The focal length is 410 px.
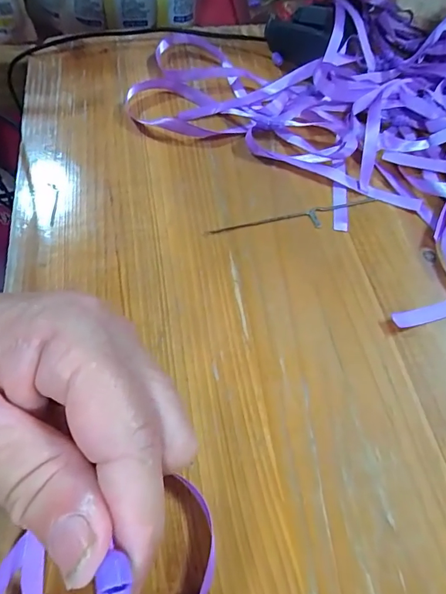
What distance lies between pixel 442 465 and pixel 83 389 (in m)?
0.186

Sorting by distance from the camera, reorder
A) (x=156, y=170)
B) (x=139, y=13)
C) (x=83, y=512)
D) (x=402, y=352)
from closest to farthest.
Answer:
1. (x=83, y=512)
2. (x=402, y=352)
3. (x=156, y=170)
4. (x=139, y=13)

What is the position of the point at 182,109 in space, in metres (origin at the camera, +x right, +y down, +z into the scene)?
(-0.034, -0.155, 0.339)

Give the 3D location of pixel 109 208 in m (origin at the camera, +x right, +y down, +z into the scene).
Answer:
(-0.081, -0.063, 0.292)

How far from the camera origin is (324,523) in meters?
0.192

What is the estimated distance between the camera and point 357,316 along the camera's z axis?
9.79 inches

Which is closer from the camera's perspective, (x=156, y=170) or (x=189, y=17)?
(x=156, y=170)

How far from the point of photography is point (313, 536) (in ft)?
0.622

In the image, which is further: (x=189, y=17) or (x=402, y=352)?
(x=189, y=17)

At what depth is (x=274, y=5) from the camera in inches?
17.46

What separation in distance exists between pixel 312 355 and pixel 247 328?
4.0 cm

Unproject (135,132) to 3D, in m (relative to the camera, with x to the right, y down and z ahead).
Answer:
(-0.068, -0.129, 0.322)

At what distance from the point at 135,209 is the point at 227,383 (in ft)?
0.461

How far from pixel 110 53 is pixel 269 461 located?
379mm

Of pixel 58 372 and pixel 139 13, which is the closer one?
pixel 58 372

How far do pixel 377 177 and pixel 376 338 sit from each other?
134mm

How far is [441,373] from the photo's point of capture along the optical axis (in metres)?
0.233

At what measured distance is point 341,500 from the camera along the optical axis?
19.7 centimetres

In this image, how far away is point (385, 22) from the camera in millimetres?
405

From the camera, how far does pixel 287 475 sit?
0.202 metres

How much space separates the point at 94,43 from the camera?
0.380 metres

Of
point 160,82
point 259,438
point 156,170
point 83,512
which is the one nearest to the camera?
point 83,512

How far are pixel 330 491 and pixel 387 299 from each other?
118mm
